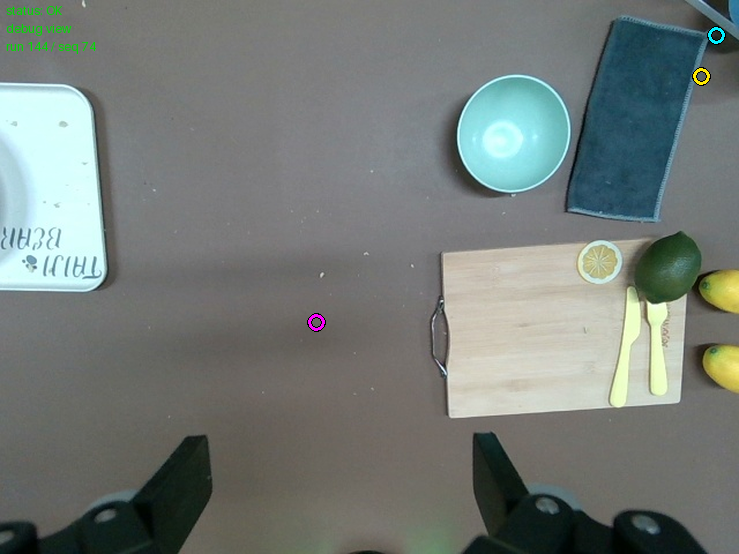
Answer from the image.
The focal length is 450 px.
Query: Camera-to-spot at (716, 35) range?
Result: I'd estimate 54.5 cm.
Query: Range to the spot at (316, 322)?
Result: Its depth is about 61.7 cm.
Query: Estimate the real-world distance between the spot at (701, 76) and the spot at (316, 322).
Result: Around 58.3 cm, point to point.
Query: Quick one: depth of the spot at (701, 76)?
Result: Close to 55.4 cm.
